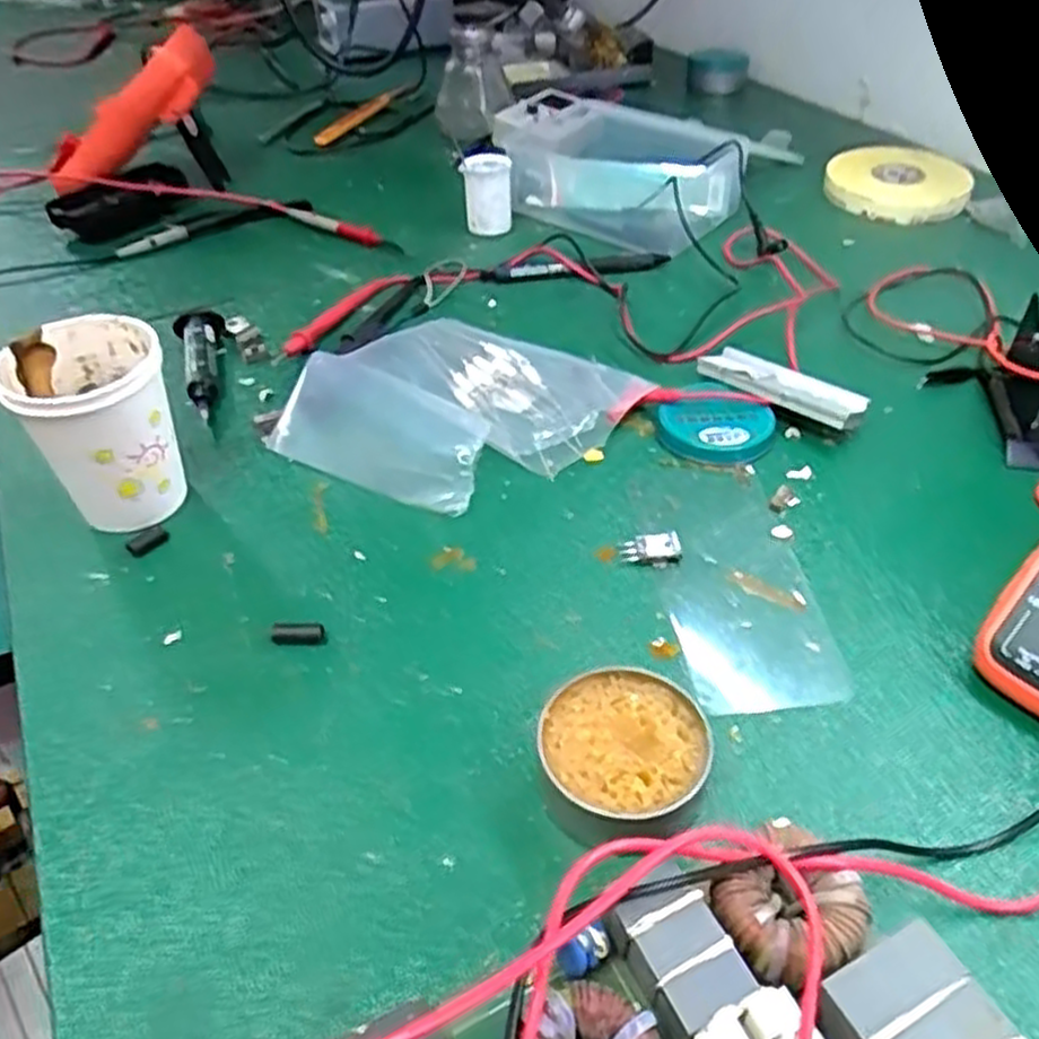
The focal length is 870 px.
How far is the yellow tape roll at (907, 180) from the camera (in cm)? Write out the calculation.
Endpoints: (824, 170), (970, 198)
Real size ≈ 12.3 cm
Size in pixels = √((970 − 824)² + (198 − 170)²) = 149 px
Distance = focal length × real size ÷ size in pixels = 870 × 12.3 ÷ 149 = 71.8 cm
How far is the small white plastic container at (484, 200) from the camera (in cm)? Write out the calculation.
Endpoints: (484, 152), (484, 237)
Real size ≈ 6.7 cm
Size in pixels = 237 − 152 = 85 px
Distance = focal length × real size ÷ size in pixels = 870 × 6.7 ÷ 85 = 68.6 cm
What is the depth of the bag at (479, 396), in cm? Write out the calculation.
Endpoints: (306, 359), (601, 445)
Real size ≈ 17.7 cm
Size in pixels = √((601 − 306)² + (445 − 359)²) = 307 px
Distance = focal length × real size ÷ size in pixels = 870 × 17.7 ÷ 307 = 50.2 cm
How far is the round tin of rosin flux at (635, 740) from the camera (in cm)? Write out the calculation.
Endpoints: (536, 747), (714, 747)
Real size ≈ 6.8 cm
Size in pixels = 714 − 536 = 178 px
Distance = focal length × real size ÷ size in pixels = 870 × 6.8 ÷ 178 = 33.2 cm
